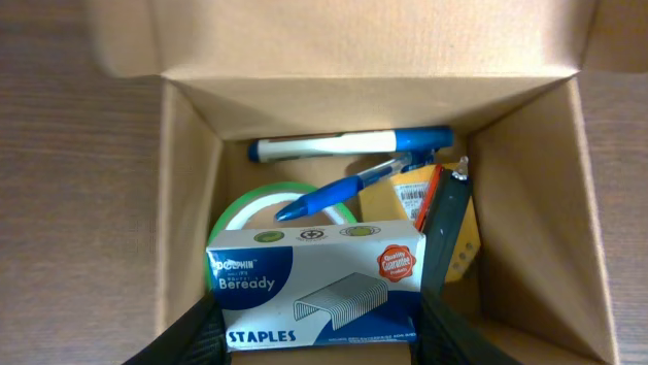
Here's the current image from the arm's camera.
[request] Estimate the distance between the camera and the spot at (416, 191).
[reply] I'd estimate 22.6cm.
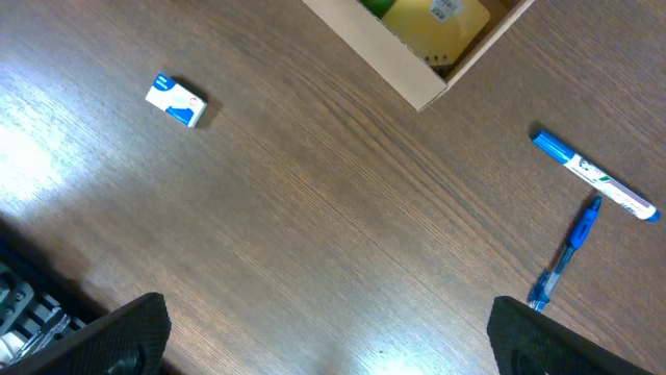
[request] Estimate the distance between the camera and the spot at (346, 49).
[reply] I'd estimate 33.6cm.
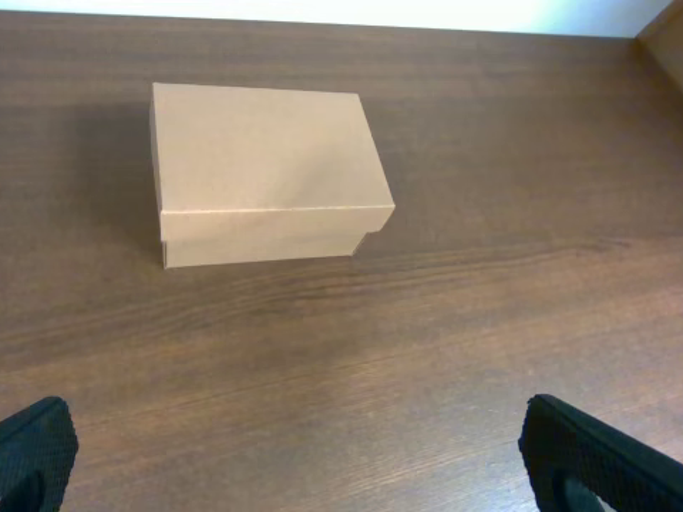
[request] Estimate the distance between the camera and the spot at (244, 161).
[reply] I'd estimate 37.9cm.
